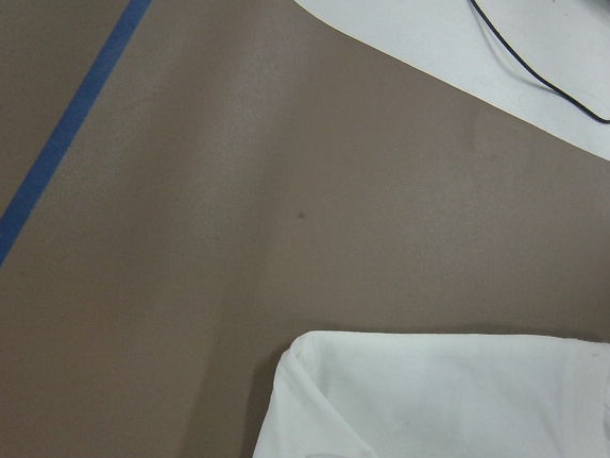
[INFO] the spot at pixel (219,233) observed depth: 24 cm
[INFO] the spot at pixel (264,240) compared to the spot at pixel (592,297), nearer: The spot at pixel (264,240)
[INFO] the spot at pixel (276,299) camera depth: 24 cm
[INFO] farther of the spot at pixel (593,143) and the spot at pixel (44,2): The spot at pixel (593,143)
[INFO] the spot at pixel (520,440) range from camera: 25 cm
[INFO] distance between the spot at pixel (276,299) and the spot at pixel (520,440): 15 cm
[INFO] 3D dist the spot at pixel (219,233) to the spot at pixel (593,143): 39 cm
